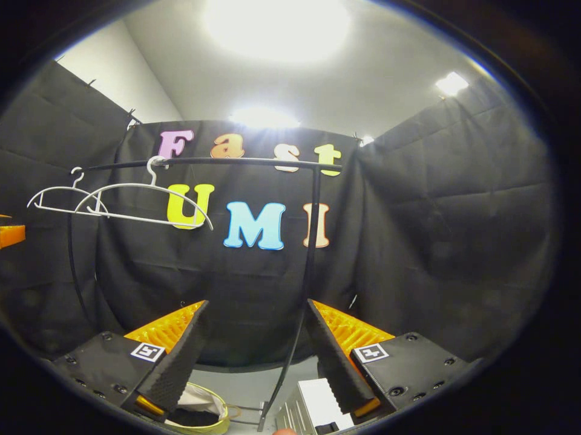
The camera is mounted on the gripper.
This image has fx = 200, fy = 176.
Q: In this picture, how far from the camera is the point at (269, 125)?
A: 1260 millimeters
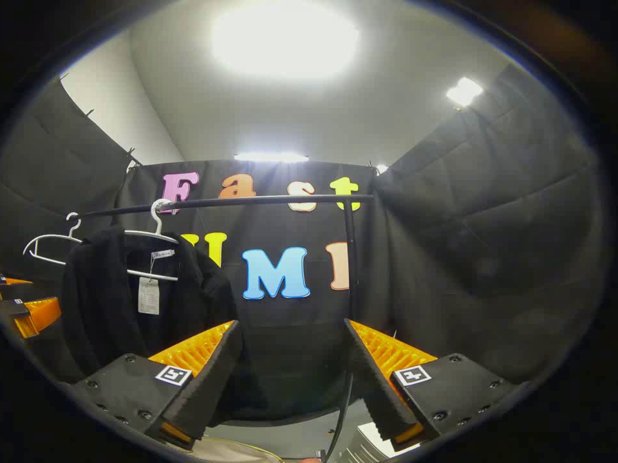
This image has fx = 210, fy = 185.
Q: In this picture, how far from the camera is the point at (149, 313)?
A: 314 millimeters
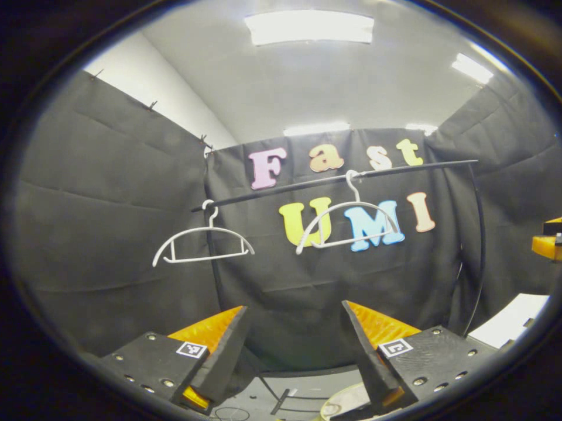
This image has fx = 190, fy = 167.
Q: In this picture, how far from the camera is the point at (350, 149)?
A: 1187 millimeters
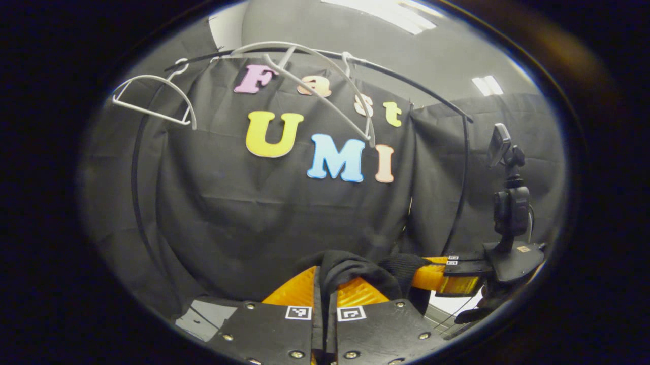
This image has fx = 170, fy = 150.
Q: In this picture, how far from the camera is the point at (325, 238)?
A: 871 millimeters
